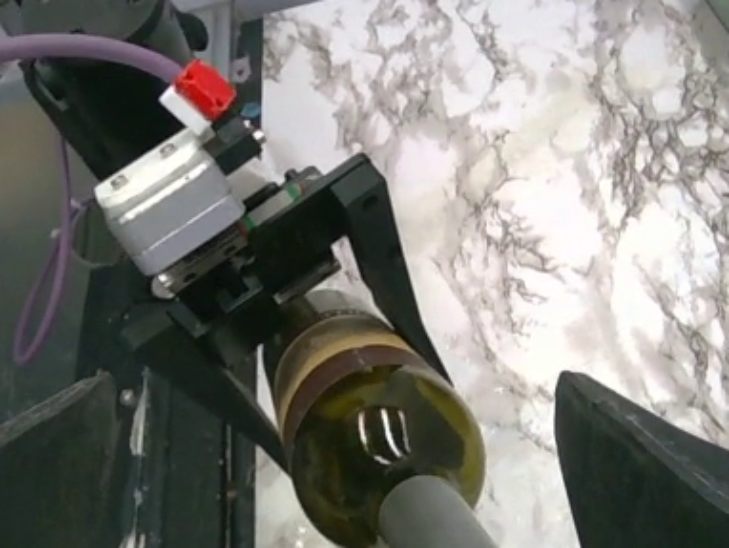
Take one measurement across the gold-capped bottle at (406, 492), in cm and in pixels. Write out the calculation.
Actual size: about 6.2 cm
Edges: (350, 546), (478, 426)
Apparent size = sqrt((478 - 350)^2 + (546 - 426)^2) = 175 px
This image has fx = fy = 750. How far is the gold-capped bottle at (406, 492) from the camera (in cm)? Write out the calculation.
Depth = focal length * actual size / apparent size = 750 * 6.2 / 175 = 26.6 cm
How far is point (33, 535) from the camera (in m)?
0.110
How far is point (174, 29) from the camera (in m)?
0.302
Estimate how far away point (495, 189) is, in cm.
60.3
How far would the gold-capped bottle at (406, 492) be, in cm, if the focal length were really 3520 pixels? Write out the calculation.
Depth = focal length * actual size / apparent size = 3520 * 6.2 / 175 = 124.7 cm
